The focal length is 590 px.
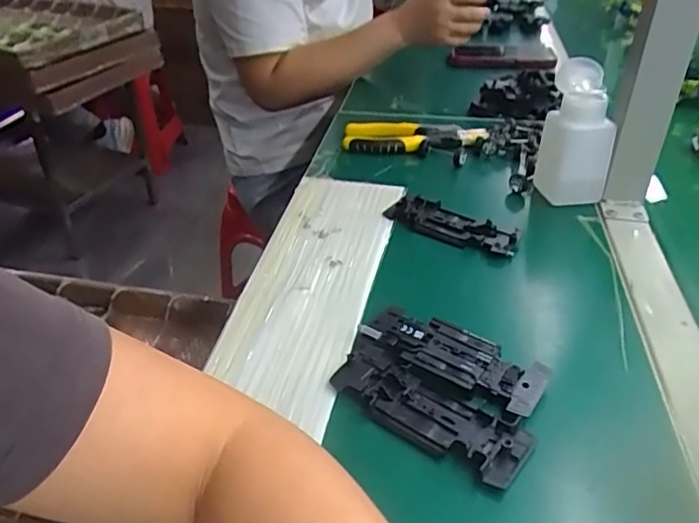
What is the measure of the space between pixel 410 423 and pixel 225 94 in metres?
0.802

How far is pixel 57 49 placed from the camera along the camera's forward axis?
4.830 feet

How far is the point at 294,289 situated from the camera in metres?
0.470

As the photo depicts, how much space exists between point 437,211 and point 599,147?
6.05 inches

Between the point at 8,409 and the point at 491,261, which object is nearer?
the point at 8,409

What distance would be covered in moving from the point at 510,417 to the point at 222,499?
18.1 centimetres

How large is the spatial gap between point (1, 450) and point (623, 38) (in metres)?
1.296

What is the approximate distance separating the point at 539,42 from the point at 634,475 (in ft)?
2.937

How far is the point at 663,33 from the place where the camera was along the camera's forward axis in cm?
52.0

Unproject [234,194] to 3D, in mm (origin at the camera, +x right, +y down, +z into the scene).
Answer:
(-231, -134, 1193)

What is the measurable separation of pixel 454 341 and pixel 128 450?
231mm

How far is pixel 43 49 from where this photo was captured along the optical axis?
1.462 metres

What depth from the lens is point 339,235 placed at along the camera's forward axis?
1.758 ft

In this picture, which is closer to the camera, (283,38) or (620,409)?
(620,409)

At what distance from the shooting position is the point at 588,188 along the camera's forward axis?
0.573 meters

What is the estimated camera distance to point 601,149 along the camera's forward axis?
53.3cm

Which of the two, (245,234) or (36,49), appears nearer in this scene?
(245,234)

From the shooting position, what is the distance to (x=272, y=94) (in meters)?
0.932

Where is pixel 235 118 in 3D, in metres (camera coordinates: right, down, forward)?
(-0.195, -0.246, 1.022)

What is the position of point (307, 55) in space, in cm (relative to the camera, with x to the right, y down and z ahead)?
(-6.2, -30.6, 88.3)

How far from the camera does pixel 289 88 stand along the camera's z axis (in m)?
0.915

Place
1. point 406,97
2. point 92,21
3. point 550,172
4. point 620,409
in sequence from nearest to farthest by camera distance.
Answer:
point 620,409, point 550,172, point 406,97, point 92,21

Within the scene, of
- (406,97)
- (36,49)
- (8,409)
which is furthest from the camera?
(36,49)
